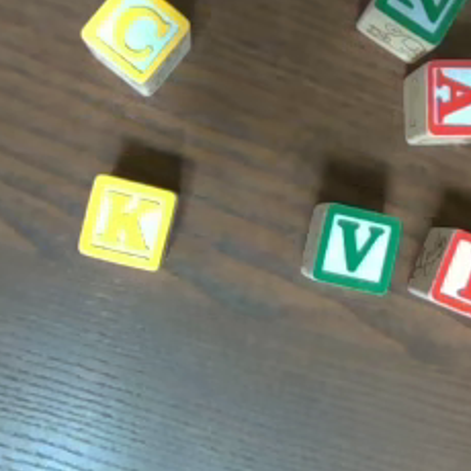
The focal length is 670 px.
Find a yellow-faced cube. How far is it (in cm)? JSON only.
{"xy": [138, 29], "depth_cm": 24.3}
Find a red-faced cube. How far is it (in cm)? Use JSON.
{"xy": [451, 89], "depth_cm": 25.7}
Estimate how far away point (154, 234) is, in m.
0.244
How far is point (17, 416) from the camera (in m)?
0.267
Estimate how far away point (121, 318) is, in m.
0.272
